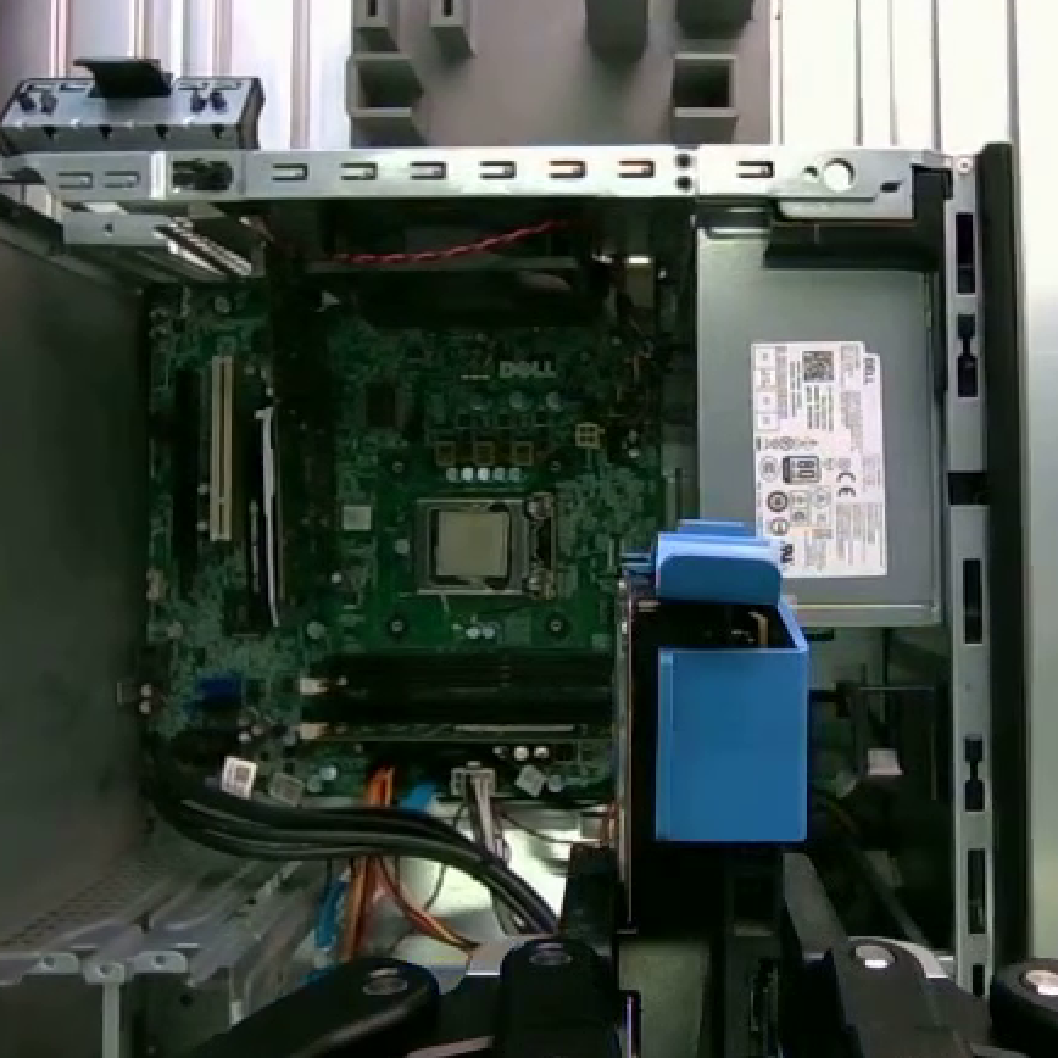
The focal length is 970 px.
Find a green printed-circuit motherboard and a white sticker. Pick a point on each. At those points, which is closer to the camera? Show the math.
Green printed-circuit motherboard: at (393, 513), depth ≈ 45.5 cm
White sticker: at (817, 388), depth ≈ 31.7 cm
Compare the depths: 31.7 < 45.5
Answer: white sticker
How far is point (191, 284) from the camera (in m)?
0.450
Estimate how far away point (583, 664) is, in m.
0.448
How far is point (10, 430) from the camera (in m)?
0.345
